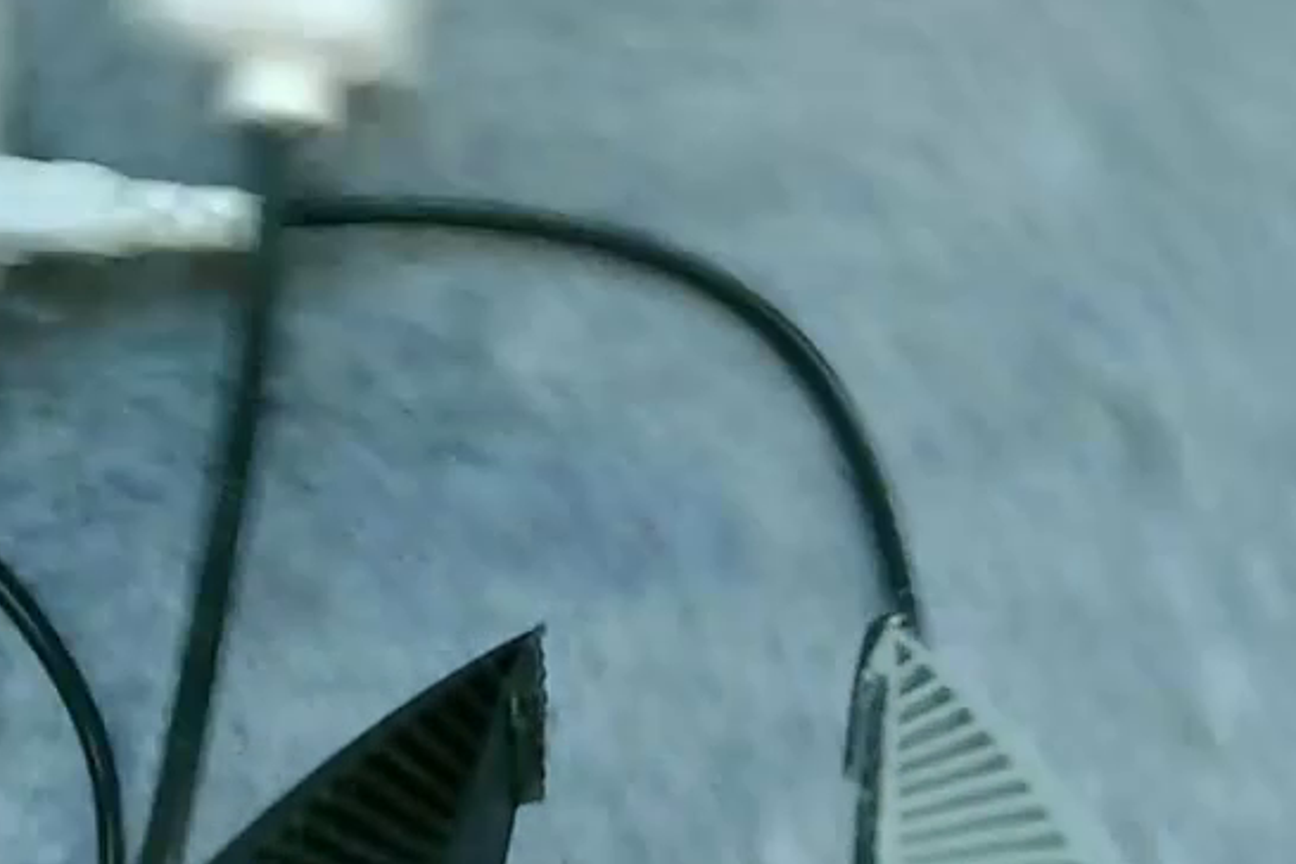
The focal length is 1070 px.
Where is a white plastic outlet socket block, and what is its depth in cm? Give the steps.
Position in the image: (305, 24)
Endpoints: (174, 36), (418, 36)
Span in the image = 418 − 174 = 244 px
True span ≈ 3.2 cm
Distance from the camera = focal length × true span ÷ span in the image = 1070 × 3.2 ÷ 244 = 14.0 cm
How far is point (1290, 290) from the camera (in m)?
0.14
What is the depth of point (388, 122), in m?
0.14
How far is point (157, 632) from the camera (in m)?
0.16
